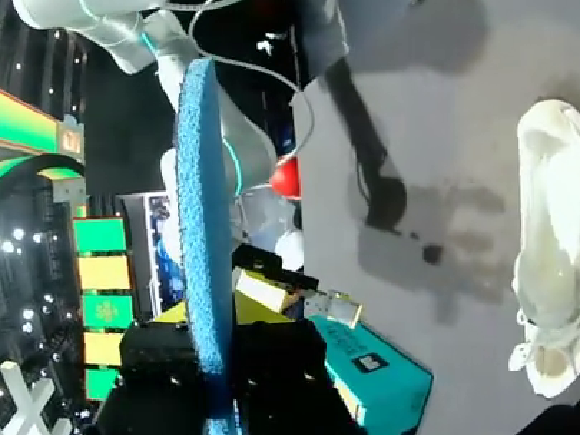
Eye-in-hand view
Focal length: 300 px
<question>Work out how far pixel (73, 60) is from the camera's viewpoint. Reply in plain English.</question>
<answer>Pixel (73, 60) sits 5.53 meters from the camera.</answer>
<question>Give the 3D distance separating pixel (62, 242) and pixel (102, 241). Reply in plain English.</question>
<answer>distance from pixel (62, 242) to pixel (102, 241) is roughly 1.14 meters</answer>
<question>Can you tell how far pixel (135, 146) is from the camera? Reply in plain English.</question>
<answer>Pixel (135, 146) sits 1.94 meters from the camera.</answer>
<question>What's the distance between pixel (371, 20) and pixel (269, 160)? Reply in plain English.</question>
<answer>Measured in 3D, the distance from pixel (371, 20) to pixel (269, 160) is 1.58 meters.</answer>
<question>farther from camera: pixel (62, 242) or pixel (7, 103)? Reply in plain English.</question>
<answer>Looking at pixel (62, 242) and pixel (7, 103), the one further back is pixel (62, 242).</answer>
